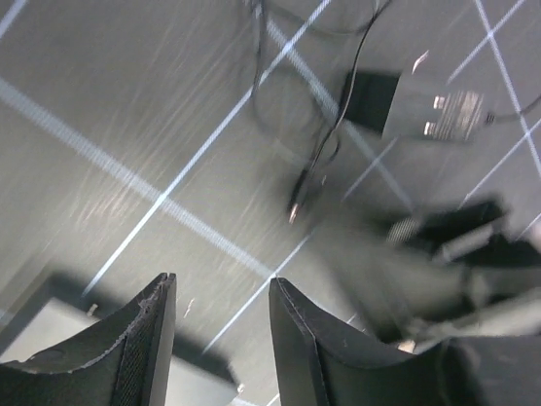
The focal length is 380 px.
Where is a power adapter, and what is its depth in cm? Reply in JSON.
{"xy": [392, 104], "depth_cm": 19.2}
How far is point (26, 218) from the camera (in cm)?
19.5
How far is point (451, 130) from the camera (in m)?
0.214
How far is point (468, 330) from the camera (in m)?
0.192
